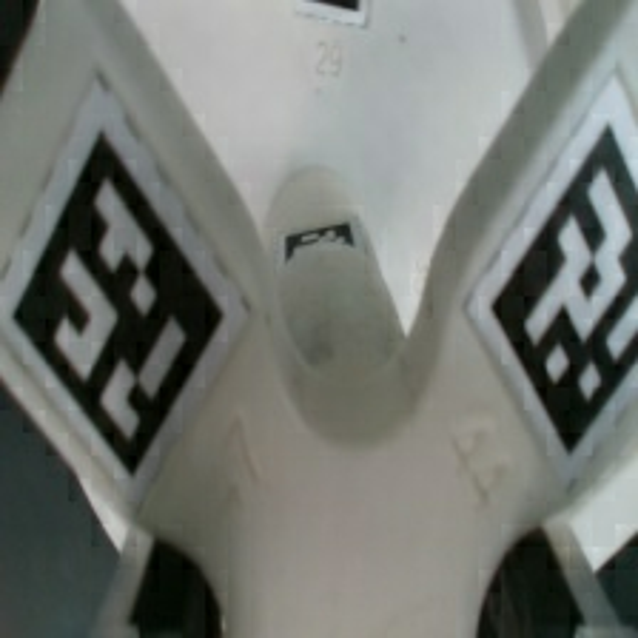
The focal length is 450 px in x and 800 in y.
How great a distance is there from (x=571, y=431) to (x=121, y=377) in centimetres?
6.4

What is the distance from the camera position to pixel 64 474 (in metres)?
0.19

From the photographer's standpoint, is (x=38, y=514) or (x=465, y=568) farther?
(x=38, y=514)

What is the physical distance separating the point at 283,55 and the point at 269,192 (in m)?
0.03

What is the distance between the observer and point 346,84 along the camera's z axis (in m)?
0.16

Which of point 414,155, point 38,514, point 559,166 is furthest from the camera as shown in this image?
point 38,514

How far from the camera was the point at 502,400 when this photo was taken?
6.4 centimetres

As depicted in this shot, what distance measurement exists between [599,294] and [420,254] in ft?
0.39

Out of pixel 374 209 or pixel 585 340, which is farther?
pixel 374 209

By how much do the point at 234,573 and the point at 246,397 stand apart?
0.060 ft

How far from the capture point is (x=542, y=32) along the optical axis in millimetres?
160

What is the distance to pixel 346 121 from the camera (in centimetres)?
16.6

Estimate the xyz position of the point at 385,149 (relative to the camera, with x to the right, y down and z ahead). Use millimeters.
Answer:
(24, -35, 169)

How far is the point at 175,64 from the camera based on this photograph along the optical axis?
0.16 metres

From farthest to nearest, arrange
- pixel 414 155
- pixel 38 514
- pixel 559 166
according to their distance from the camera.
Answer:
pixel 38 514 > pixel 414 155 > pixel 559 166

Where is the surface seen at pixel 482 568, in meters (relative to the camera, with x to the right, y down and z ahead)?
(0.026, 0.023, 0.073)

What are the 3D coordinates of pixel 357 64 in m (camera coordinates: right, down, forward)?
(0.012, -0.051, 0.162)

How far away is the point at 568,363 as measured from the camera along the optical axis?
2.47 inches

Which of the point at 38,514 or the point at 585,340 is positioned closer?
the point at 585,340

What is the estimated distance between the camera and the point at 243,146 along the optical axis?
0.17 metres

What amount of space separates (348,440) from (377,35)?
115mm

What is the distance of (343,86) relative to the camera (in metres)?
0.16

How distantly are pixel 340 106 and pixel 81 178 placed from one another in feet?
0.40
